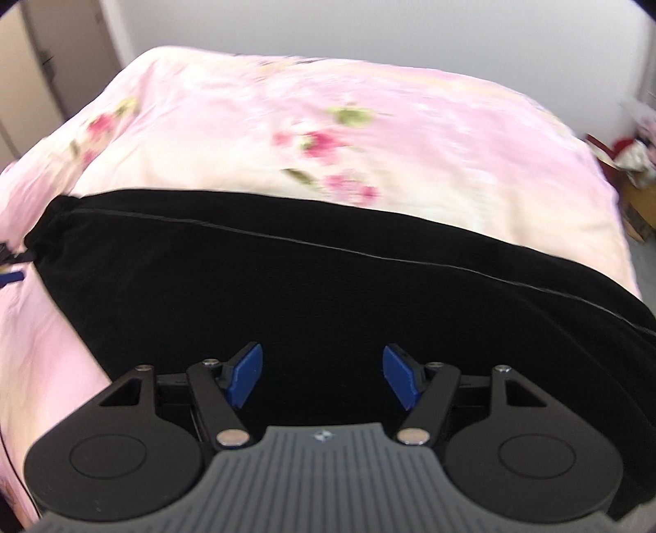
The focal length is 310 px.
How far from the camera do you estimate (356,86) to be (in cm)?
47.5

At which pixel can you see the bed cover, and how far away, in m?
[328, 123], 0.409 m

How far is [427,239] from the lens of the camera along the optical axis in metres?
0.275

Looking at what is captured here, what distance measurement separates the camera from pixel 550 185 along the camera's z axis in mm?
311

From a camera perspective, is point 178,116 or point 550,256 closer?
point 550,256

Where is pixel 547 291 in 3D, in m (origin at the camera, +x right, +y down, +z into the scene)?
(0.207, 0.010, 0.234)

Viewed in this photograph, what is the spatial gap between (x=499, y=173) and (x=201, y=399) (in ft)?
1.318

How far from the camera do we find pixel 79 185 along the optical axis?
0.406 meters

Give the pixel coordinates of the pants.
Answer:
(328, 287)

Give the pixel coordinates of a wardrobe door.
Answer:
(49, 62)

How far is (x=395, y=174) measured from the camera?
1.127 feet

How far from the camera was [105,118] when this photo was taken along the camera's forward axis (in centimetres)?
44.9

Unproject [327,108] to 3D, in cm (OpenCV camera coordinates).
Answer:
(0.0, -27.3, 43.2)

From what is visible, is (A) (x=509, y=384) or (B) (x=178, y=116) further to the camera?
(B) (x=178, y=116)

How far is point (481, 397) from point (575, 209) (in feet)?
1.183

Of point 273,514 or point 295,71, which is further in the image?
point 295,71

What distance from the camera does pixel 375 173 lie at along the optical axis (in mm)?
346

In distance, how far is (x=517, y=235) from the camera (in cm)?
28.6

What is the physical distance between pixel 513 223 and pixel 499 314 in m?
0.127

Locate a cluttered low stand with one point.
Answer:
(632,172)

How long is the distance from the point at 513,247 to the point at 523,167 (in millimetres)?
161
